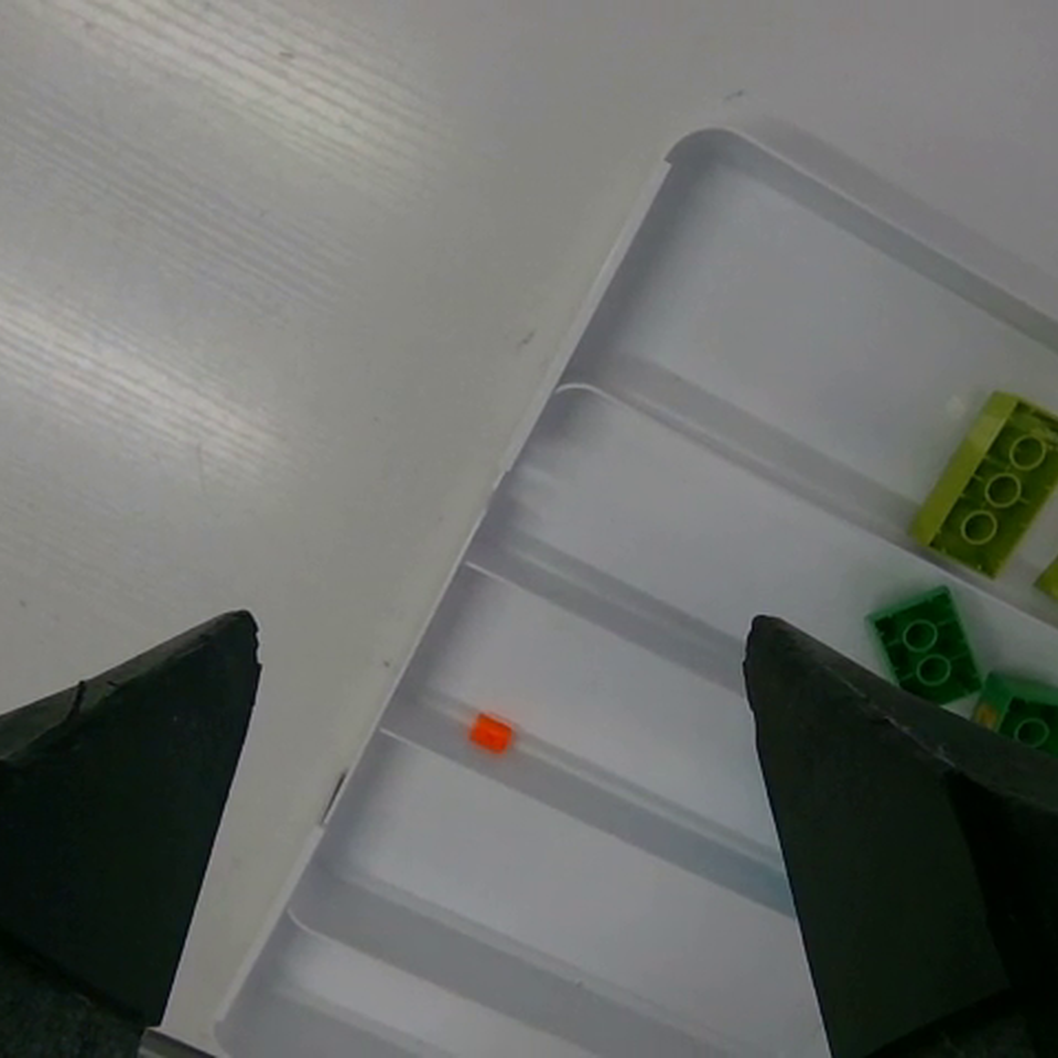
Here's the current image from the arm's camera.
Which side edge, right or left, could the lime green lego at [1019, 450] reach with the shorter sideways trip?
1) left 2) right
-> 2) right
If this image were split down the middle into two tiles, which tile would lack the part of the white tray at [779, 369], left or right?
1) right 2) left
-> 2) left
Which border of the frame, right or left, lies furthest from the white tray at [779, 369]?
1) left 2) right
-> 1) left
